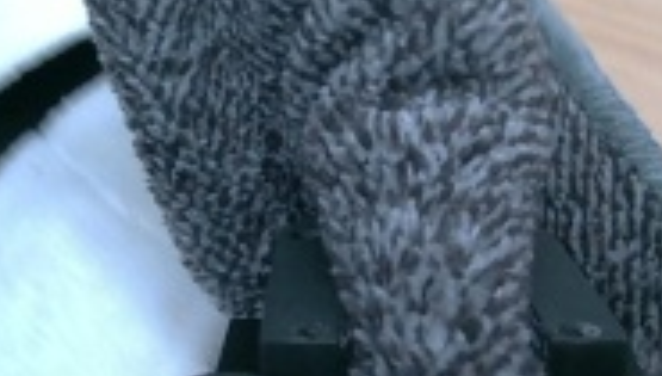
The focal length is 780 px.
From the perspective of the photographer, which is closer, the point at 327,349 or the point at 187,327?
the point at 327,349

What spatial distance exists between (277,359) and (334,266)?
0.042ft

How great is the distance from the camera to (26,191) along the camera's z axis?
0.134 meters

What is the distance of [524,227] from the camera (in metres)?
0.081

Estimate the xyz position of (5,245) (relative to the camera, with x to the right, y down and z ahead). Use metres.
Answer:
(-0.054, 0.010, 0.129)

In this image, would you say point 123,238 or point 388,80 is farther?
point 123,238

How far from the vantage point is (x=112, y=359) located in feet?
0.354

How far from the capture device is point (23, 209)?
0.132m

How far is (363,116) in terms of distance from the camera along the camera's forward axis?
8.4cm

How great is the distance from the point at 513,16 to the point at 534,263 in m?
0.027

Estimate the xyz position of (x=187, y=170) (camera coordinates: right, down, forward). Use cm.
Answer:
(-1.8, -0.2, 10.0)

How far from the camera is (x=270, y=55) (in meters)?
0.094

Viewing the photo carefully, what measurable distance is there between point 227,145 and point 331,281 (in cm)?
2.4

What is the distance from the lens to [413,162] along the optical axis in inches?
3.18

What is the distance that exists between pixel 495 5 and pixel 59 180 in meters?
0.082

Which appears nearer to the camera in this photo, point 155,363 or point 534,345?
point 534,345

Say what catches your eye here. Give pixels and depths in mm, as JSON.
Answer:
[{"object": "panda", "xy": [19, 288], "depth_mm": 122}]

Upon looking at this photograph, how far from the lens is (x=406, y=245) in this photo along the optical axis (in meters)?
0.078
